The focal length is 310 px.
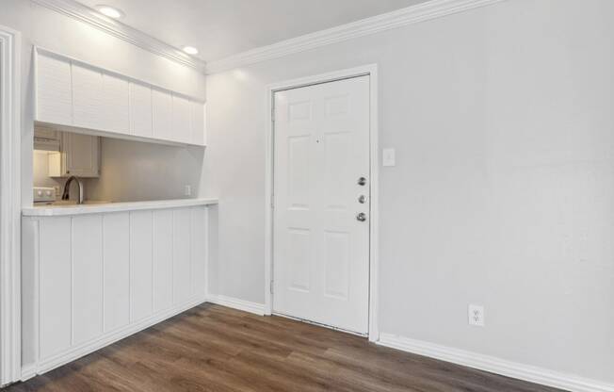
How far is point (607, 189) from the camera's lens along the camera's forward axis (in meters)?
1.76

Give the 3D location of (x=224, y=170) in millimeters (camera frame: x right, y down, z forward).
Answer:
(-830, -261, 3145)

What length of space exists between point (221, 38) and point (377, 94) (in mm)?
1421

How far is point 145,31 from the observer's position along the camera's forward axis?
2.57 meters

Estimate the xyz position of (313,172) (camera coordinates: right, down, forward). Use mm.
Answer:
(53, -200, 2703)

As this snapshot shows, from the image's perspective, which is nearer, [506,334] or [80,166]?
[506,334]

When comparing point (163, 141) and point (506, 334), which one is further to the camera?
point (163, 141)

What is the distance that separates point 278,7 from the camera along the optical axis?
221 cm

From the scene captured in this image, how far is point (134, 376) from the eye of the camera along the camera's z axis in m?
1.95

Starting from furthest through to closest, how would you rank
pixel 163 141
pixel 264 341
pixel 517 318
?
1. pixel 163 141
2. pixel 264 341
3. pixel 517 318

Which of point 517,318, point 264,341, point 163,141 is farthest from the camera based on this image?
point 163,141

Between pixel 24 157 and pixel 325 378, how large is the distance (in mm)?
2326

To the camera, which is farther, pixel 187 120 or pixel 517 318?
pixel 187 120

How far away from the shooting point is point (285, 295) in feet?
9.35

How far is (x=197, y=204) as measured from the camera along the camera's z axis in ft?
9.98

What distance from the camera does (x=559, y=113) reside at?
73.2 inches

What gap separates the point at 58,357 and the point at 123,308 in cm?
48

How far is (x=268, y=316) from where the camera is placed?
9.45ft

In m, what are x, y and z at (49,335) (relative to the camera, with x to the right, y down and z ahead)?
(-1.64, 0.89, 1.99)

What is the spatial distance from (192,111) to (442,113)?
2326 millimetres

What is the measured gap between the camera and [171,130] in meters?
2.93

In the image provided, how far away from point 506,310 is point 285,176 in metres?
1.92

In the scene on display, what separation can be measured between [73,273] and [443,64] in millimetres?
2909
